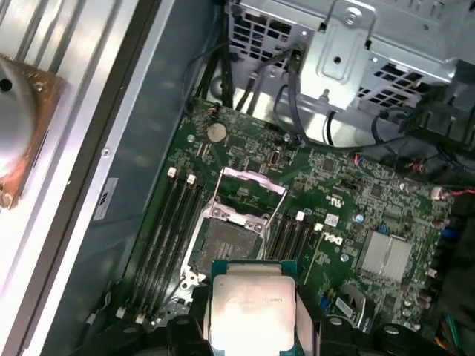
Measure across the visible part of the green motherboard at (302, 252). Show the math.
True size ≈ 29.7 cm
Edges: (150, 200), (417, 291)
Size in pixels = sqrt((417 - 150)^2 + (291 - 200)^2) = 282 px
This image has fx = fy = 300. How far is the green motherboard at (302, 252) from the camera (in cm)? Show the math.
Depth = focal length * true size / size in pixels = 300 * 29.7 / 282 = 31.6 cm
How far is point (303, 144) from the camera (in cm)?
31.2
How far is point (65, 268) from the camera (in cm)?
15.6
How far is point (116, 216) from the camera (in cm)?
22.9
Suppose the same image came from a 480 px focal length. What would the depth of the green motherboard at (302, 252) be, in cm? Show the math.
Depth = focal length * true size / size in pixels = 480 * 29.7 / 282 = 50.6 cm
